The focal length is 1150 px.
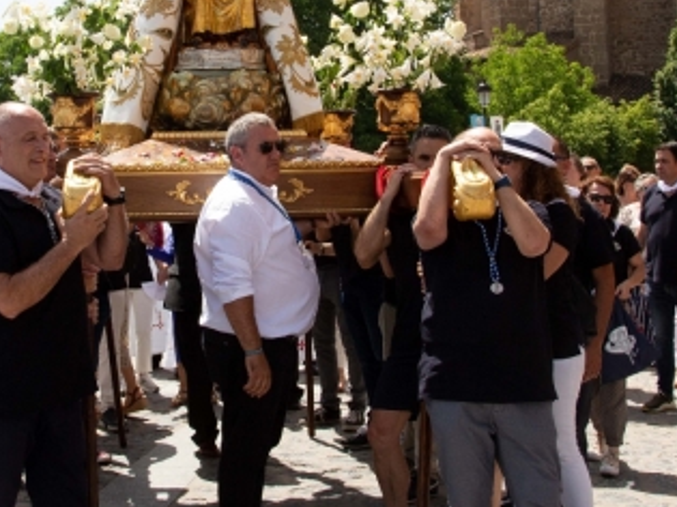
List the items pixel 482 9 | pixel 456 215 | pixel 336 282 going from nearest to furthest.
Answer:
1. pixel 456 215
2. pixel 336 282
3. pixel 482 9

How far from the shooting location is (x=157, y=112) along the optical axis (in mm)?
7363

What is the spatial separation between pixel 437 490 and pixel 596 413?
1239 millimetres

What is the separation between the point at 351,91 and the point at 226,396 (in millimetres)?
3091

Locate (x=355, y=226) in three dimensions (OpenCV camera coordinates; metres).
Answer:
(0.10, -0.16, 6.64)

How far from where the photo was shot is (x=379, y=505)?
6876 millimetres

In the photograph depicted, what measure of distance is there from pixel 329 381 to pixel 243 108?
9.85 ft

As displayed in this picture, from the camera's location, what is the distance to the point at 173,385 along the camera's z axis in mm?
11662

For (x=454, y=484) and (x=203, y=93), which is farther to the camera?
(x=203, y=93)

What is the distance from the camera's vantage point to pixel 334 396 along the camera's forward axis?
31.4 feet

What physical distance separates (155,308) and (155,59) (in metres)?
5.21

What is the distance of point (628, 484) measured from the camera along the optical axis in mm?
7335

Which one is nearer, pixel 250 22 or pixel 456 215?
pixel 456 215

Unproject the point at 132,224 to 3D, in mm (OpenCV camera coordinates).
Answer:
(-1206, -173, 6739)

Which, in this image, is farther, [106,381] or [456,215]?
[106,381]

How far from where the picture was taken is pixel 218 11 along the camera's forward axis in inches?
291

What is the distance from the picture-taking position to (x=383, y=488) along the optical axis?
5.84 metres

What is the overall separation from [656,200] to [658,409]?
1.81m

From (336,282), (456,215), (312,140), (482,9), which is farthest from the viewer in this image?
(482,9)

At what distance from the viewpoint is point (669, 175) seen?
981cm

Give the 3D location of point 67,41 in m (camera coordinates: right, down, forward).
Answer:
(-1.81, -1.42, 7.65)

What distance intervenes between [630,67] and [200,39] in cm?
4682

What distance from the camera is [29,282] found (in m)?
4.36
